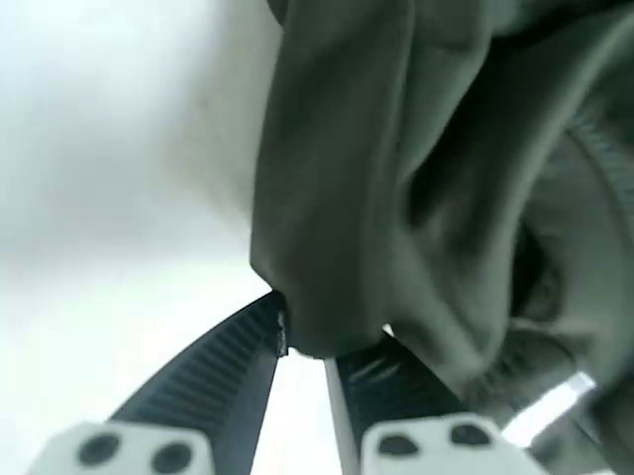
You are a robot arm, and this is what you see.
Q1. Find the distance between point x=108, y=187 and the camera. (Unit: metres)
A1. 0.127 metres.

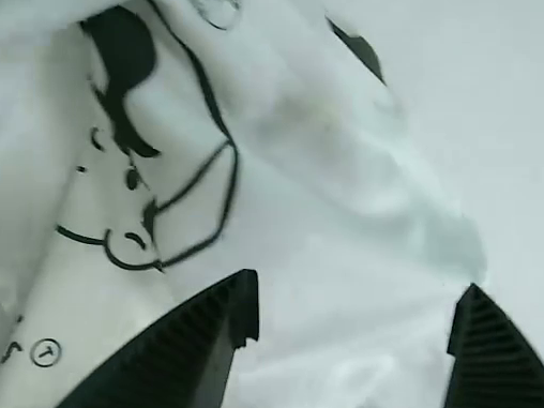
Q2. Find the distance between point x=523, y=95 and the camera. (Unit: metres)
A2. 0.256 metres.

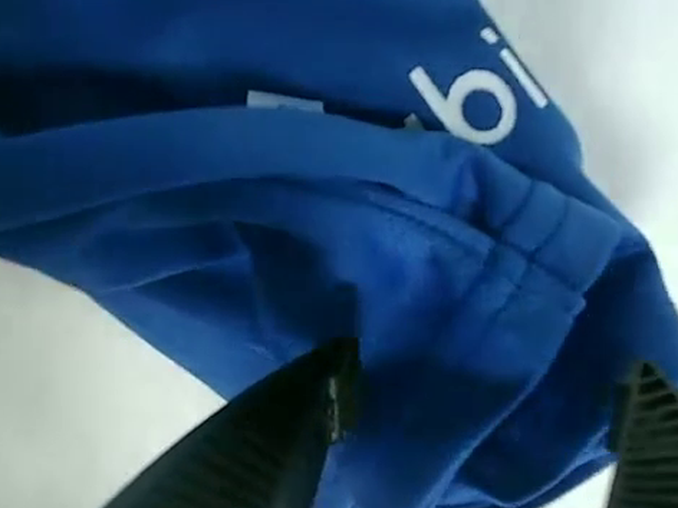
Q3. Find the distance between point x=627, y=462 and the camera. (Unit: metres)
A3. 0.090 metres.

